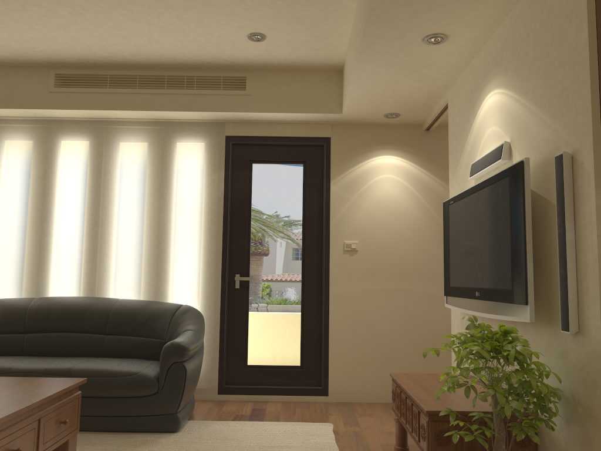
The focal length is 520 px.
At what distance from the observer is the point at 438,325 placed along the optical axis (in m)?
4.81

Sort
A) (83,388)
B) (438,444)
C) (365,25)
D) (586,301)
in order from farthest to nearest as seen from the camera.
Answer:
1. (83,388)
2. (365,25)
3. (438,444)
4. (586,301)

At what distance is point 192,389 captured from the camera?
400 centimetres

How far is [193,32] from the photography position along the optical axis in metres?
4.04

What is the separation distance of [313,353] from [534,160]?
114 inches

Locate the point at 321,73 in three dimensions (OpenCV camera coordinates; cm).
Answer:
(19, -138, 475)

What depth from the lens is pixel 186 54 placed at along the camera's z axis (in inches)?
175

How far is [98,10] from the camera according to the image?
372 cm

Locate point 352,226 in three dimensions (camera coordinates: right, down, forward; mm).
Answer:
(490, 8, 4906)

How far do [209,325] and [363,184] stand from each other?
1.94m

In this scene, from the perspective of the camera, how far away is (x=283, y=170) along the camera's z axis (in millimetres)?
5017

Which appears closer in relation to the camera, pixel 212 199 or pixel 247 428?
pixel 247 428

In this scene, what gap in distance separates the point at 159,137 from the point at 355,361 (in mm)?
2797

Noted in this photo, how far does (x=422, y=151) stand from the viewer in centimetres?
498

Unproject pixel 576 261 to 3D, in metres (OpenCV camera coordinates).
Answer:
(1.15, 0.15, 2.16)

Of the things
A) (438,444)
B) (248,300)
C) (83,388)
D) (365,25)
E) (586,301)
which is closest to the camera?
(586,301)

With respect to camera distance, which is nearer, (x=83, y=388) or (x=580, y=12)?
(x=580, y=12)

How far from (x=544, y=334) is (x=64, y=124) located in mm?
4502

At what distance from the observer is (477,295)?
3.02 meters

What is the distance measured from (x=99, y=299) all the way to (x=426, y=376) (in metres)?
2.85

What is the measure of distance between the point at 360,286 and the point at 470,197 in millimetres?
1889

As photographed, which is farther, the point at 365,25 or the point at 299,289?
the point at 299,289

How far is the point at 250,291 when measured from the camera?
4899mm
